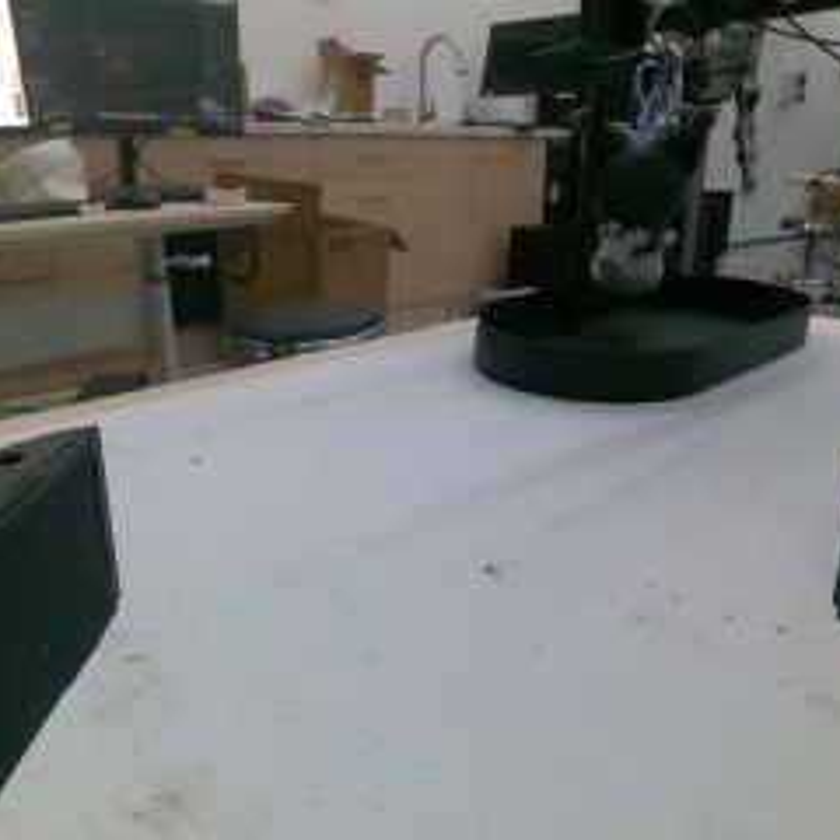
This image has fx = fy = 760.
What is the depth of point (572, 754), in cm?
18.0
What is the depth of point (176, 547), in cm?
27.3
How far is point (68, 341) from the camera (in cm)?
202.3
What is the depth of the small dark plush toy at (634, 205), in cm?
52.8
